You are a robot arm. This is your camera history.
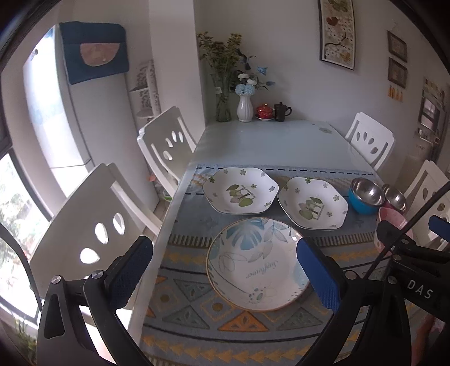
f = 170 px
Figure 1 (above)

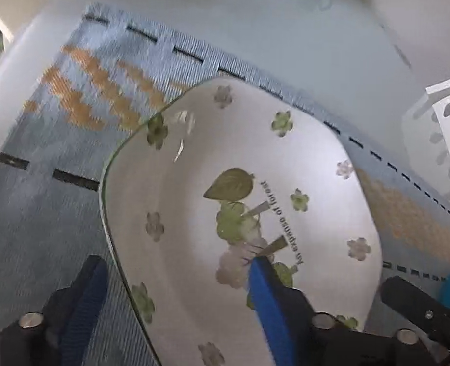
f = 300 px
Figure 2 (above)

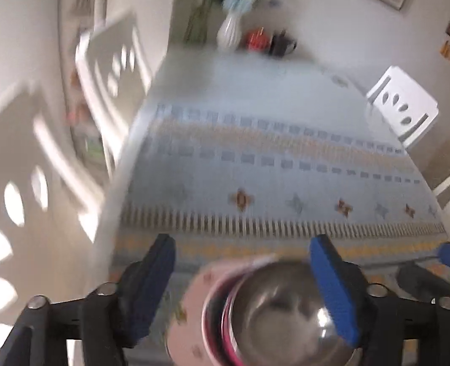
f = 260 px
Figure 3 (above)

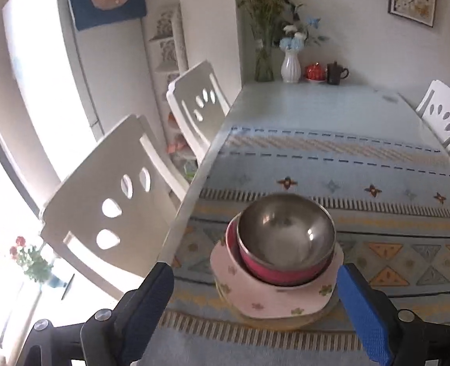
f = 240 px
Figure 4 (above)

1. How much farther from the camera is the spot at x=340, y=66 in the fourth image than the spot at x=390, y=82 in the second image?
47.1 cm
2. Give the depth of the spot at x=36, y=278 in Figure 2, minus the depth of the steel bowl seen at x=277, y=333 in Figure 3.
-8.4 cm
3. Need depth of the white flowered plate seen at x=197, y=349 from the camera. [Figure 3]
roughly 23.0 cm
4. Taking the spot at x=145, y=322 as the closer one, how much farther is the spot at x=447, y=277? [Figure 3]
roughly 28.8 cm
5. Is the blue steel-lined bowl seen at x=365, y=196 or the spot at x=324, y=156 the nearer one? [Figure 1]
the blue steel-lined bowl seen at x=365, y=196
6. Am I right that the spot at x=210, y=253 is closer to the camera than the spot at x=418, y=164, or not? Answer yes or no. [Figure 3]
yes
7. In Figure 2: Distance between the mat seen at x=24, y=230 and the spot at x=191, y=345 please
roughly 9.8 cm
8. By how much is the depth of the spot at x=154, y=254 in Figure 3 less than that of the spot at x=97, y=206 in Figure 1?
21.5 cm
